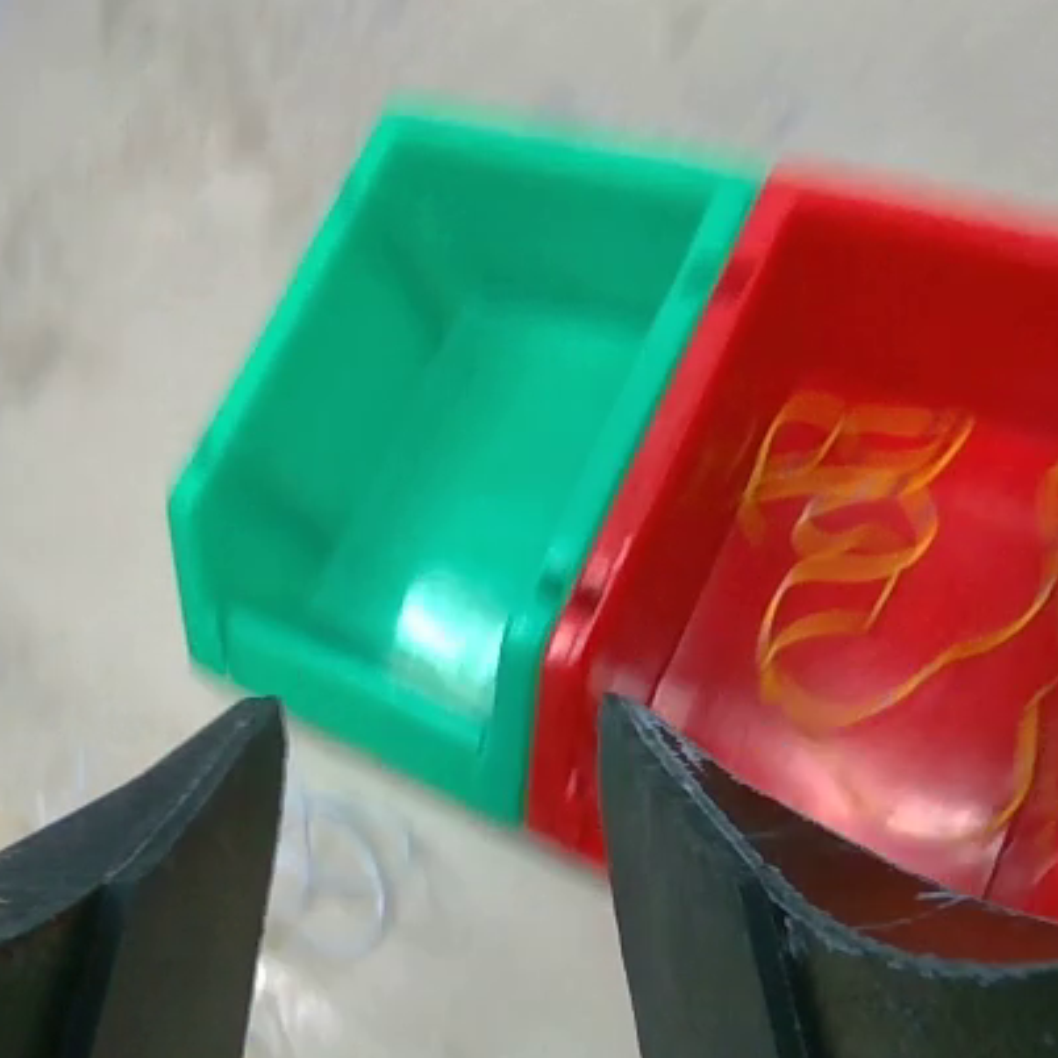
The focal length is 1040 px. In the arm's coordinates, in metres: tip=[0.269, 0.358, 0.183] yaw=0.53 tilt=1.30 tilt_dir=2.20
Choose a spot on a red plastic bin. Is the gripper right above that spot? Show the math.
Red plastic bin: at (1006, 467)
Where the gripper would land: (642, 878)
Error right in the image ~ 0.114 m
Error up in the image ~ 0.107 m
Image right, in the arm's axes = (cos(yaw), sin(yaw)) = (cos(0.53), sin(0.53)) = (0.863, 0.506)
Image up, in the arm's axes = (-sin(yaw), cos(yaw)) = (-0.506, 0.863)
Move = error right * image right + error up * image up = 0.114 * (0.863, 0.506) + 0.107 * (-0.506, 0.863) = (0.044, 0.150) m
New position = tip + move = (0.269, 0.358) + (0.044, 0.150) = (0.313, 0.508) m
Distance to move = sqrt(0.044**2 + 0.150**2) = 0.156 m
Lined up (within 0.02 m)? 0.156 >= 0.02, so no
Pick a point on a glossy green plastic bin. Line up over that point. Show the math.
Glossy green plastic bin: at (398, 485)
Where the gripper would land: (642, 878)
Error right in the image ~ -0.073 m
Error up in the image ~ 0.136 m
Image right, in the arm's axes = (cos(yaw), sin(yaw)) = (cos(0.53), sin(0.53)) = (0.863, 0.506)
Image up, in the arm's axes = (-sin(yaw), cos(yaw)) = (-0.506, 0.863)
Move = error right * image right + error up * image up = -0.073 * (0.863, 0.506) + 0.136 * (-0.506, 0.863) = (-0.132, 0.080) m
New position = tip + move = (0.269, 0.358) + (-0.132, 0.080) = (0.137, 0.438) m
Distance to move = sqrt((-0.132)**2 + 0.080**2) = 0.154 m
Lined up already (within 0.02 m)? 0.154 >= 0.02, so no
